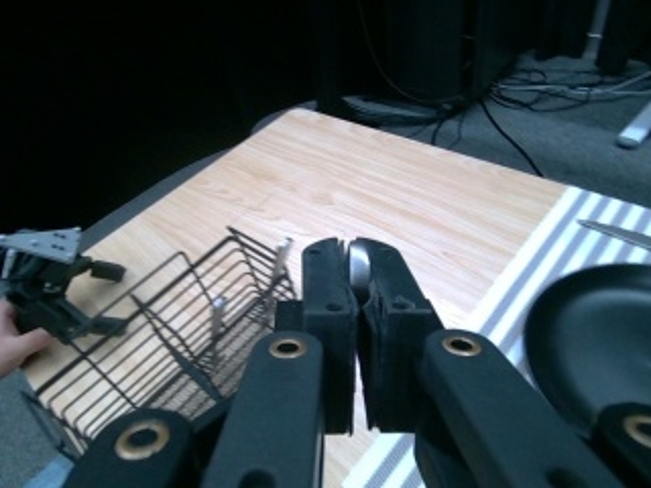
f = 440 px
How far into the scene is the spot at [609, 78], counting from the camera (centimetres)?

195.2 centimetres

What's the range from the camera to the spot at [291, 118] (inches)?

31.6 inches

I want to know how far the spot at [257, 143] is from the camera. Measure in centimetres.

75.9 centimetres

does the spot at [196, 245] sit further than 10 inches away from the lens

Yes

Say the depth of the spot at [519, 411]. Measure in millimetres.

58 millimetres

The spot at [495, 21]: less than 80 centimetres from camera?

No

